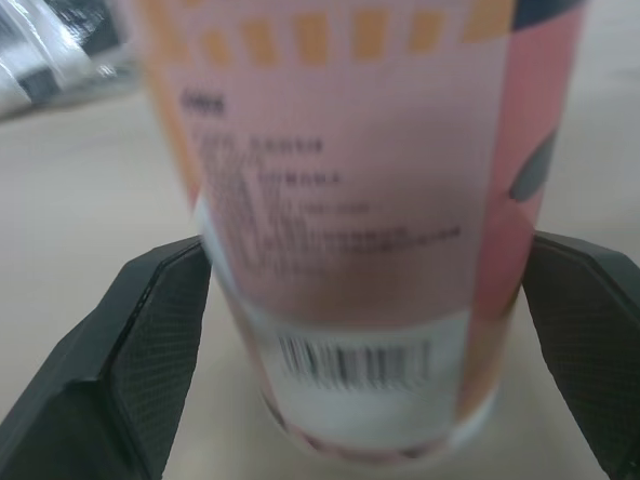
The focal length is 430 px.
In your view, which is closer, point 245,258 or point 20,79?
point 245,258

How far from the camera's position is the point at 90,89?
0.971 feet

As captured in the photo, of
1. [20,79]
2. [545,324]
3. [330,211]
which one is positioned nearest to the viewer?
[330,211]

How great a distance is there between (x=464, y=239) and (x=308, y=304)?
2.4 centimetres

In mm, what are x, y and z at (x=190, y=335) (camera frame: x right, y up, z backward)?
(-24, -18, -81)

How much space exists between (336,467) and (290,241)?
54 mm

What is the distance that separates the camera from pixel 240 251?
0.06m

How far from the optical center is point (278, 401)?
83 millimetres

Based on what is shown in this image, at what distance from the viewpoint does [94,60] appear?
0.29m

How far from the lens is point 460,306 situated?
0.06 metres

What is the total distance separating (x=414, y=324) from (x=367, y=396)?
0.02 metres

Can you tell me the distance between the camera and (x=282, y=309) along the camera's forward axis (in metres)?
0.07

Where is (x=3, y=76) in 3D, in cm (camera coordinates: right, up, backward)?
(-20.1, 10.4, -26.8)

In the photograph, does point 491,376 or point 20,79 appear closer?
point 491,376

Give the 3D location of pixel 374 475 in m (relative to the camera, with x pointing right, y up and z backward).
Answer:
(0.011, -0.047, -0.084)

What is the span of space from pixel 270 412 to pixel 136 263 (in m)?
0.04

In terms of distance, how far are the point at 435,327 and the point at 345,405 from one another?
2.4cm

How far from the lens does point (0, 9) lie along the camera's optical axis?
0.859 ft

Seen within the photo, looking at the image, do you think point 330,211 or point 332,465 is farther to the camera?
point 332,465

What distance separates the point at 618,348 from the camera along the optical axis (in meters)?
0.06

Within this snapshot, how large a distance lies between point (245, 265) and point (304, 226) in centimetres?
1.2

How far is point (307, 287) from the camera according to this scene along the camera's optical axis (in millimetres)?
61

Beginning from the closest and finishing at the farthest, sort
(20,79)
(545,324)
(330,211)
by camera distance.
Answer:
(330,211) → (545,324) → (20,79)
